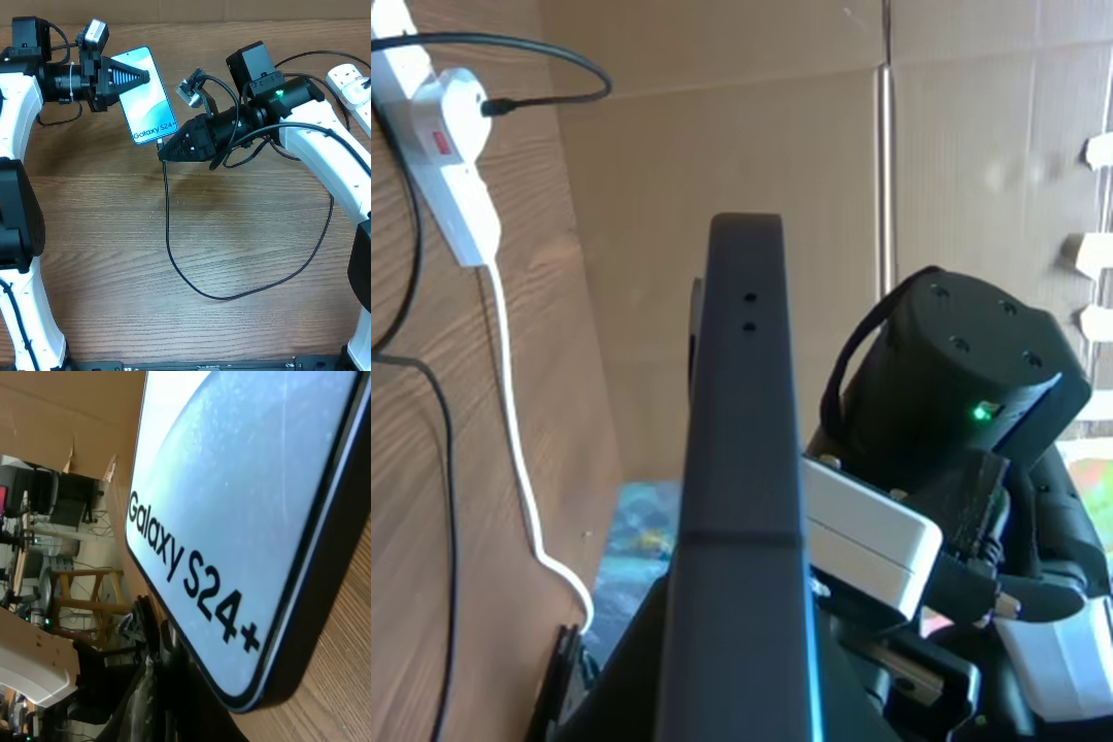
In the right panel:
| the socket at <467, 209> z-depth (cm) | 51.4 |
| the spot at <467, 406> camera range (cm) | 53.5 |
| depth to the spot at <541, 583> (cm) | 66.5 |
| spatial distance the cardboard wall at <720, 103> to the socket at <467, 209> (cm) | 49.9 |
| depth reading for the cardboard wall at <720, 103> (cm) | 91.2 |
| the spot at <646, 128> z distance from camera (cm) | 91.6 |
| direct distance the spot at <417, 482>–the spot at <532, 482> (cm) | 22.4 |
